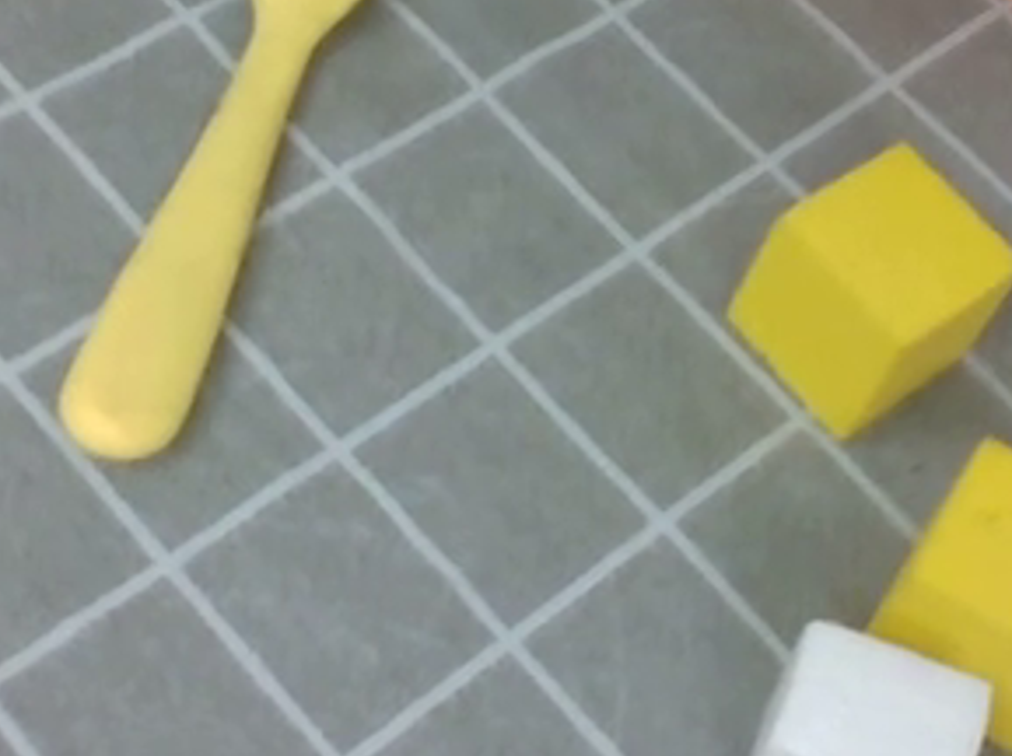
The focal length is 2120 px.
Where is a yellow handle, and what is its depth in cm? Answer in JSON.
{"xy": [138, 376], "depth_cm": 38.9}
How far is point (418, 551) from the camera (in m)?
0.39
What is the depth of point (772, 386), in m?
0.42
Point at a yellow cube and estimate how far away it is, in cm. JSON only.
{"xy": [877, 281], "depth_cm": 39.6}
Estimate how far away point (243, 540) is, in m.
0.38
